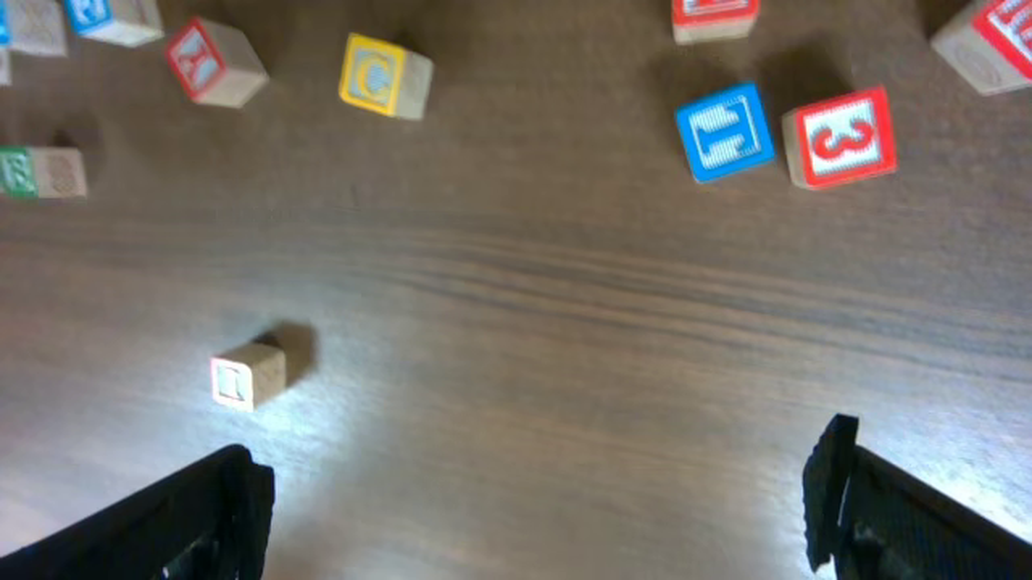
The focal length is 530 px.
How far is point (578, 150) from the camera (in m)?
0.252
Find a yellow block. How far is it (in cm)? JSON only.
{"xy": [374, 58], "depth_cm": 23.9}
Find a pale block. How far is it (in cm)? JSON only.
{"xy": [249, 369], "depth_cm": 31.1}
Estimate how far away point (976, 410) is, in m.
0.226
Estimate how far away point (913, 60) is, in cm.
20.4
